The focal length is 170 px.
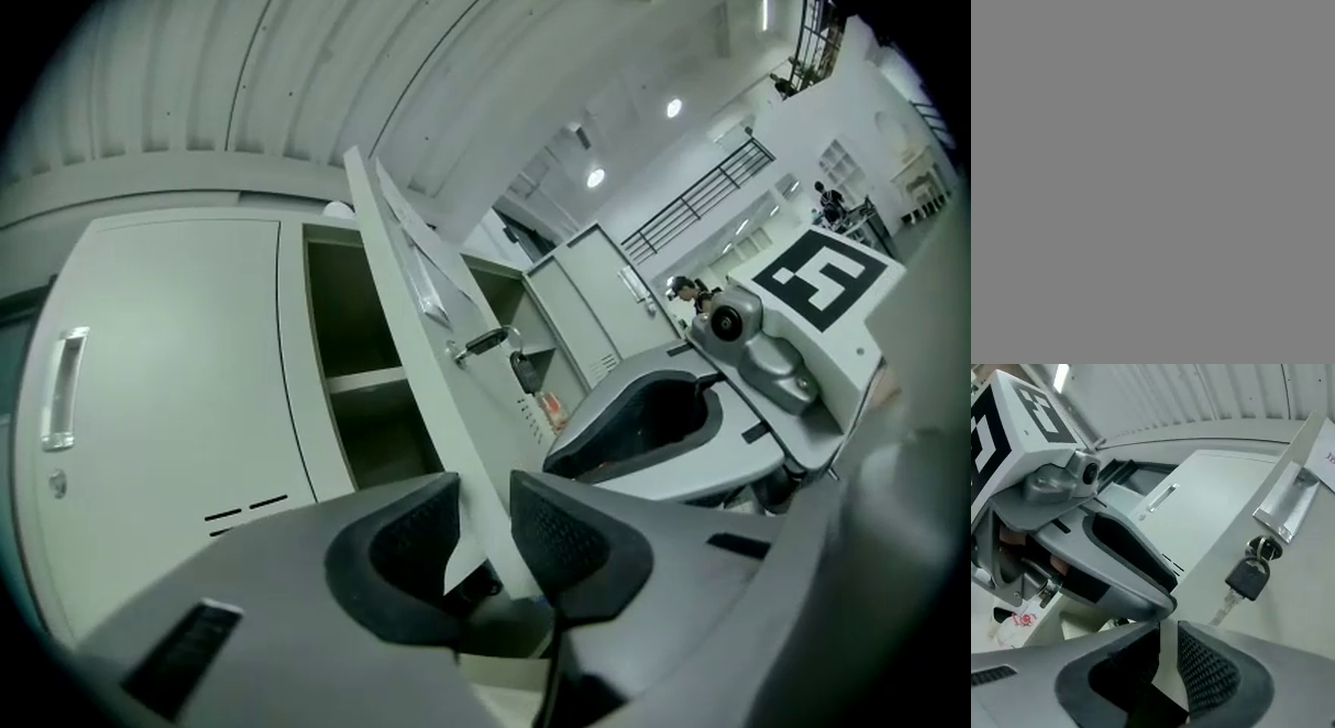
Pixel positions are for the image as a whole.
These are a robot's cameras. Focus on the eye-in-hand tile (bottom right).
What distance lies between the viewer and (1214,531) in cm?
28.9

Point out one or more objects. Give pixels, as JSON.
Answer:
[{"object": "key", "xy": [1249, 576]}]

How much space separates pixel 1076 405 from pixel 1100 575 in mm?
5448

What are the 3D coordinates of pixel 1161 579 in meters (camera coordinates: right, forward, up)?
(0.008, 0.146, -0.030)

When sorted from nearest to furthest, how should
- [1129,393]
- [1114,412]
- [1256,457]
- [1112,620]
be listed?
[1256,457], [1112,620], [1129,393], [1114,412]

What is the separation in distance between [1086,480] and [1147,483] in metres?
2.52

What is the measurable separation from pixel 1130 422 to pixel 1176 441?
1410mm

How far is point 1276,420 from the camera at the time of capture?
3.047 feet

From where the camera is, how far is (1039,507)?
110 mm

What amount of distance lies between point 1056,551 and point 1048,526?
0.80 inches

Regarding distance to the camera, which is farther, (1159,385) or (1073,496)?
(1159,385)

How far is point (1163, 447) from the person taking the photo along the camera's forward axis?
6.645 feet

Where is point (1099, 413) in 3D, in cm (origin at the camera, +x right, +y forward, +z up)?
(-127.0, 307.6, 296.7)

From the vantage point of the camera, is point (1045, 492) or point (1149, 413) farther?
point (1149, 413)

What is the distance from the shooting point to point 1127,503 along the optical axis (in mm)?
2257

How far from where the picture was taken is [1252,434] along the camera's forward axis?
1068 millimetres

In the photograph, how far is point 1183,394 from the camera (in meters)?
1.40

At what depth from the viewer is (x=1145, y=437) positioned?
242.6 cm
